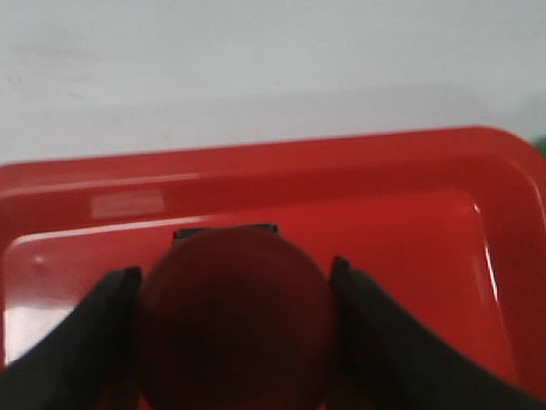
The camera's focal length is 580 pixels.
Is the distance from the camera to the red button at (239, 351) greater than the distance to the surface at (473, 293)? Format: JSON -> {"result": false}
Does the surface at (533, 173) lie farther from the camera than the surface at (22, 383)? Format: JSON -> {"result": true}
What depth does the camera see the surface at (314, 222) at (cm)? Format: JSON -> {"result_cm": 27}
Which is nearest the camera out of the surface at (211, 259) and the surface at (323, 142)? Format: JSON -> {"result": "surface at (211, 259)"}
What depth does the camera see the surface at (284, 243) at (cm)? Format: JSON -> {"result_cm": 11}
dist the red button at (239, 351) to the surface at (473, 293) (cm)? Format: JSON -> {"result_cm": 21}
